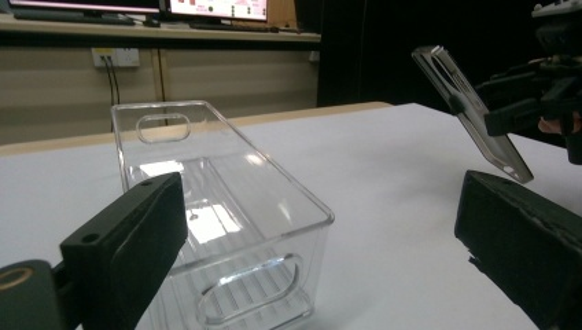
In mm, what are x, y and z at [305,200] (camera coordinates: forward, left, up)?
(181, -9, -22)

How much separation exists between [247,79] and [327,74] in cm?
47.0

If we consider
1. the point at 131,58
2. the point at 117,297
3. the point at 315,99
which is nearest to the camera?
the point at 117,297

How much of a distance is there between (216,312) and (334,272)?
8.9 cm

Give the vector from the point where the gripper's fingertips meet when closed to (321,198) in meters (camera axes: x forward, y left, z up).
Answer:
(0.198, -0.023, -0.029)

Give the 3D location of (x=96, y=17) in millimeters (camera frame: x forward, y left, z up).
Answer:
(1441, 946, 719)

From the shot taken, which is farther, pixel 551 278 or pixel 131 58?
pixel 131 58

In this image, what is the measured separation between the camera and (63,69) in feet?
3.834

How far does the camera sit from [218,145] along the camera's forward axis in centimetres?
31.3

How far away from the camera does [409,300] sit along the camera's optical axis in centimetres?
20.2

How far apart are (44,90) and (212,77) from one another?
2.352ft

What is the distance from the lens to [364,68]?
159.5cm

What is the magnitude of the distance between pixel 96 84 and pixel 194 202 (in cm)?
127.0

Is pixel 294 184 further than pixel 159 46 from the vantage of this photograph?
No

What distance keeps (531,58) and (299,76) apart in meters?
1.199

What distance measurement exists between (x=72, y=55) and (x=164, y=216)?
143.9 cm

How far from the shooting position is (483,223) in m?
0.081

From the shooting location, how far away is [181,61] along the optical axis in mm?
1461

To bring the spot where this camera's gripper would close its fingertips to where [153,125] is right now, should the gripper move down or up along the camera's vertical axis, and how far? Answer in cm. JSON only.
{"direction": "up", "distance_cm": 4.9}

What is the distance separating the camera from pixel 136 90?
1.359 m

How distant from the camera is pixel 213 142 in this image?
1.074 ft

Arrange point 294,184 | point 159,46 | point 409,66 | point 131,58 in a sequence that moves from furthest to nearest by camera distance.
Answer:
point 409,66, point 131,58, point 159,46, point 294,184

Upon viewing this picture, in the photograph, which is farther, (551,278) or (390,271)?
(390,271)

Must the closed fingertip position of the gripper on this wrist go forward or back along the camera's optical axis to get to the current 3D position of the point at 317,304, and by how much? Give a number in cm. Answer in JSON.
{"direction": "forward", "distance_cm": 8.1}

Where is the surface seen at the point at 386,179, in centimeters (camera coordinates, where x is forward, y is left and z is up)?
(36.1, -11.7, -1.8)

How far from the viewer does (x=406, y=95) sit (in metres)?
1.596

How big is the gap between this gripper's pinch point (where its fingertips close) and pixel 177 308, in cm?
8.4
